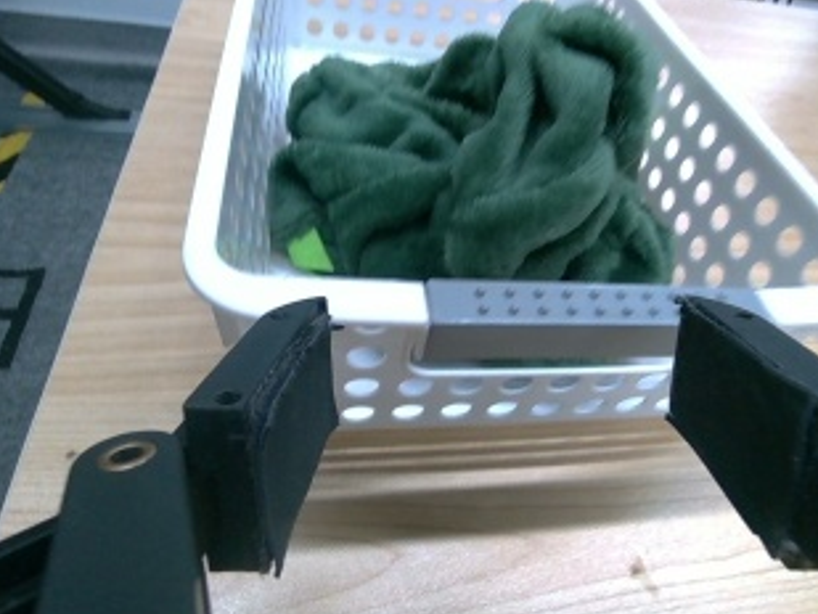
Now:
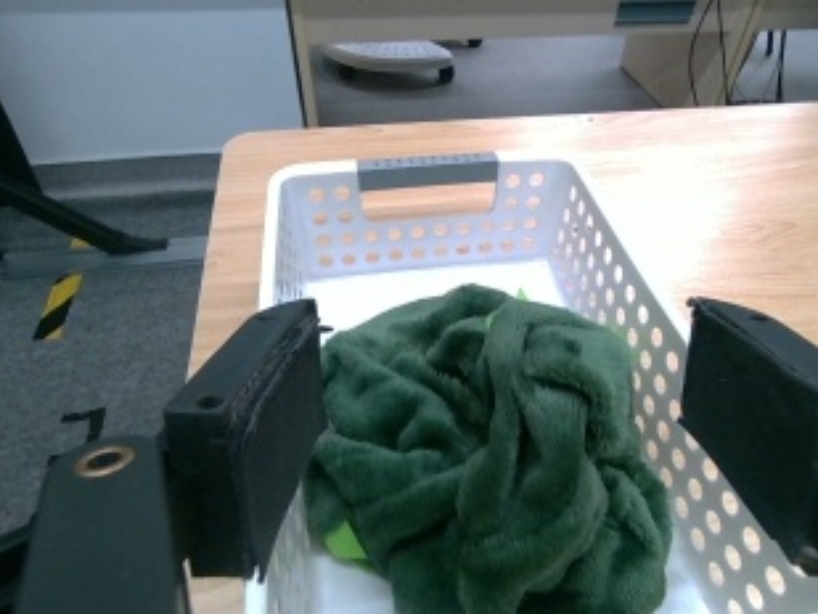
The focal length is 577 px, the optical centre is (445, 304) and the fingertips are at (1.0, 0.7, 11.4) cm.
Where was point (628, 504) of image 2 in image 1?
[635, 220]
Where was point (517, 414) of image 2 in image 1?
[532, 79]
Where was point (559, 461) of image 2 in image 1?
[580, 112]
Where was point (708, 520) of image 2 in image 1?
[705, 279]
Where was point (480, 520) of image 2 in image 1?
[479, 178]
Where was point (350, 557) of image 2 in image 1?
[314, 268]
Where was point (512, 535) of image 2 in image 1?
[516, 189]
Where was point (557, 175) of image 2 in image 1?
out of view
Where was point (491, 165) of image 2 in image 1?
out of view
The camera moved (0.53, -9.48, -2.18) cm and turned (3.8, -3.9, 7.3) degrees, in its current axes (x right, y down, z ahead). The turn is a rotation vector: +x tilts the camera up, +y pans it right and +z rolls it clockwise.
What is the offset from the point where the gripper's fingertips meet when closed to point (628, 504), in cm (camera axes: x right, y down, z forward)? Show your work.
Match in image 1: (635, 220)
Lens distortion: small
Without the rotation = (635, 220) rotated by (-3.8, 3.9, -7.3) degrees = (667, 231)
Disparity in y = 231 − 504 = -273 px
Pixels from centre = 231 − 304 = -73 px
Depth = (focal length × move down − pixels from centre × move ahead) / disparity = (577 × (-9.48) − (-73) × (-2.18)) / (-273) = (-5469.96 − 159.14) / (-273) = -5629.1 / (-273) = 20.6 cm
Right of the camera = (x − centre x) × depth / focal length = (628 − 445) × 20.6 / 577 = 6.5 cm
Down from the camera = (y − centre y) × depth / focal length = (504 − 304) × 20.6 / 577 = 7.1 cm
From the fingertips = (right, down, depth) − fingertips = (6.5, 7.1, 20.6) − (1.0, 0.7, 11.4) = (5.5, 6.4, 9.2) cm
Is that point where the fingertips would close? no
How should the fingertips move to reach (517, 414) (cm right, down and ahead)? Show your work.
Match in image 1: (532, 79)
Lens distortion: small
Without the rotation = (532, 79) rotated by (-3.8, 3.9, -7.3) degrees = (543, 108)
Disparity in y = 108 − 414 = -306 px
Pixels from centre = 108 − 304 = -196 px
Depth = (focal length × move down − pixels from centre × move ahead) / disparity = (577 × (-9.48) − (-196) × (-2.18)) / (-306) = (-5469.96 − 427.28) / (-306) = -5897.24 / (-306) = 19.3 cm
Right of the camera = (x − centre x) × depth / focal length = (517 − 445) × 19.3 / 577 = 2.4 cm
Down from the camera = (y − centre y) × depth / focal length = (414 − 304) × 19.3 / 577 = 3.7 cm
From the fingertips = (right, down, depth) − fingertips = (2.4, 3.7, 19.3) − (1.0, 0.7, 11.4) = (1.4, 3.0, 7.9) cm
Is that point where the fingertips would close? no
